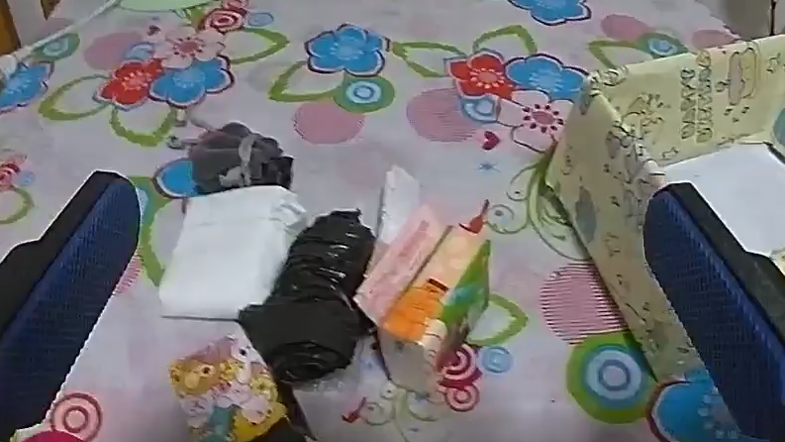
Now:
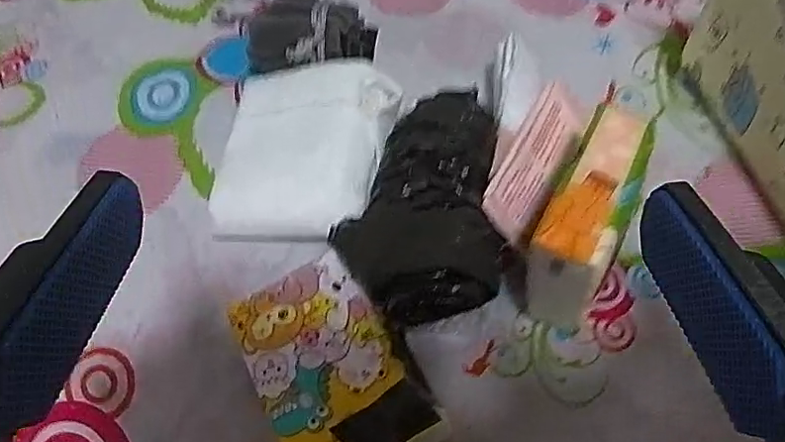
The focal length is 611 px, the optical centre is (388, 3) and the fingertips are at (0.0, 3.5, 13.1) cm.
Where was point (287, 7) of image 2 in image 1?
[222, 140]
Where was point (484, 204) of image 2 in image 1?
[356, 298]
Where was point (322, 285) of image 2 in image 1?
[233, 351]
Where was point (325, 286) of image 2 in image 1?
[235, 352]
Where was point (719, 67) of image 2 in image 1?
[571, 189]
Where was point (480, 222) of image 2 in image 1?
[344, 311]
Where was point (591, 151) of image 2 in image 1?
[433, 263]
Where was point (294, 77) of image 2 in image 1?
[225, 198]
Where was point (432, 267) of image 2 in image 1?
[303, 340]
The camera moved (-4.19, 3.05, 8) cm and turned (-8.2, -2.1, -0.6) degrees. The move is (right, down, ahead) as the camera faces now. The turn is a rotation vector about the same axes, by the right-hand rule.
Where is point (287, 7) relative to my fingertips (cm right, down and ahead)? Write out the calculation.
Same point in image 1: (222, 140)
Lens distortion: too large to triangulate
Depth by eye ~ 30.5 cm
Right of the camera = (x - centre x) * depth / focal length = (287 - 388) * 30.5 / 611 = -5.0 cm
Down from the camera = (y - centre y) * depth / focal length = (7 - 3) * 30.5 / 611 = 0.2 cm
From the fingertips = (right, down, depth) - fingertips = (-5.0, 0.2, 30.5) - (0.0, 3.5, 13.1) = (-5.0, -3.3, 17.4) cm
Between the fingers? no
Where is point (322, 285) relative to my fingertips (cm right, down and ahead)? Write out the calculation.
Same point in image 1: (233, 351)
Lens distortion: too large to triangulate
Depth by eye ~ 18.8 cm
Right of the camera ~ -2.2 cm
Down from the camera ~ 9.4 cm
From the fingertips = (right, down, depth) - fingertips = (-2.2, 9.4, 18.8) - (0.0, 3.5, 13.1) = (-2.2, 5.9, 5.7) cm
Between the fingers? no
